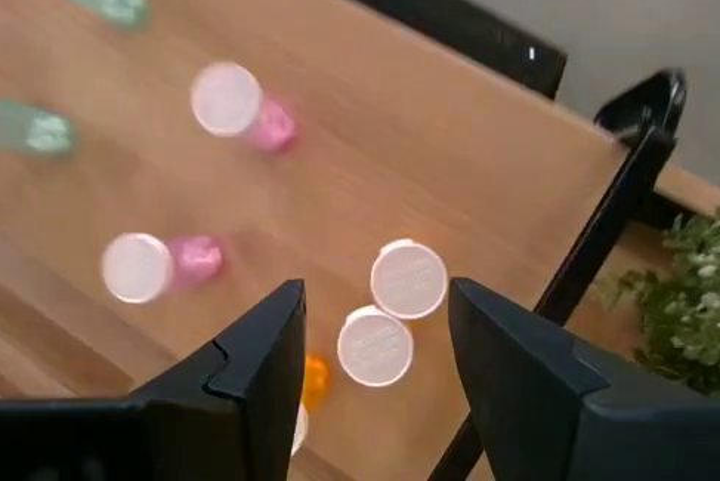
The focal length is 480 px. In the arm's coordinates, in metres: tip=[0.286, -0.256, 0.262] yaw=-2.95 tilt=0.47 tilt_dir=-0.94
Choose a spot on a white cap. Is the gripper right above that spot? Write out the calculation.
White cap: pixel (410, 274)
Where the gripper would land: (405, 280)
Gap right in the picture ≈ 0.001 m
Gap up in the picture ≈ 0.002 m
Picture right, in the arm's axes = (cos(yaw), sin(yaw)) = (cos(-2.95), sin(-2.95)) = (-0.982, -0.190)
Picture up, in the arm's axes = (-sin(yaw), cos(yaw)) = (0.190, -0.982)
Move = gap right × picture right + gap up × picture up = 0.001 × (-0.982, -0.190) + 0.002 × (0.190, -0.982) = (-0.001, -0.002) m
Target = tip + move = (0.286, -0.256) + (-0.001, -0.002) = (0.285, -0.258) m
Distance to move = √((-0.001)² + (-0.002)²) = 0.002 m
Lined up (within 0.02 m)? 0.002 < 0.02, so yes
